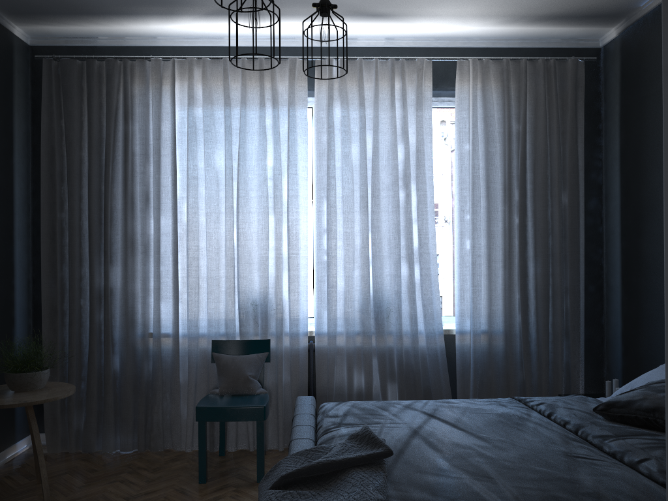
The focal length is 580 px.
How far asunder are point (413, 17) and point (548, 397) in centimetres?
262

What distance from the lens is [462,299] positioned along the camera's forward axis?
13.6 feet

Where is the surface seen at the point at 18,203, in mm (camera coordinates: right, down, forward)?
(-2236, -396, 4101)

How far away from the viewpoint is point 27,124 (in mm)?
4239

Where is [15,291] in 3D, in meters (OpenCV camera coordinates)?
(-2.23, 0.23, 4.05)

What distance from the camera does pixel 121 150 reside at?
409cm

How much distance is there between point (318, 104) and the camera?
4.13 metres

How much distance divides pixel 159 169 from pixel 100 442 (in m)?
1.98

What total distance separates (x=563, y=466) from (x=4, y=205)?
147 inches

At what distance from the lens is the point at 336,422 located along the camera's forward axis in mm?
2677

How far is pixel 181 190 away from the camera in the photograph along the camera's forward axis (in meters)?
4.08

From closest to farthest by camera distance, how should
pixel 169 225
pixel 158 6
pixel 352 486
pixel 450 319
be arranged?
1. pixel 352 486
2. pixel 158 6
3. pixel 169 225
4. pixel 450 319

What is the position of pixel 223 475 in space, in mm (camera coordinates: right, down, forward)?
(-692, 1348, 3620)

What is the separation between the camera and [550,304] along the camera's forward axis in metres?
4.16

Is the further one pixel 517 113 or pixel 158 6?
pixel 517 113

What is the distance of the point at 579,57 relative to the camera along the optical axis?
13.7 ft

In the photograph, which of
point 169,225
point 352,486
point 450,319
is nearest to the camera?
point 352,486

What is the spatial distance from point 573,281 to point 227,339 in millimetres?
2486

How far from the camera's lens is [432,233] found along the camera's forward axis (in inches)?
163

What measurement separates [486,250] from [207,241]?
1987mm

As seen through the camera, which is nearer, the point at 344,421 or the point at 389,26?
the point at 344,421

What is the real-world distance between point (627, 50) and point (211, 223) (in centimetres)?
316
